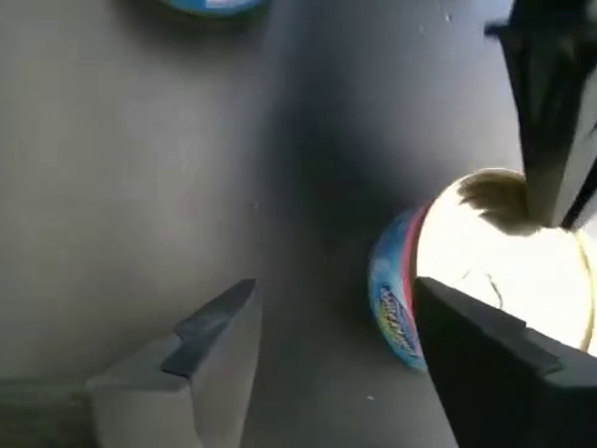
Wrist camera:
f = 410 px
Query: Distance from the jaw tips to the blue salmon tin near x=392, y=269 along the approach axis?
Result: 1.4 inches
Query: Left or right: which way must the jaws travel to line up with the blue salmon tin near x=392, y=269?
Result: right
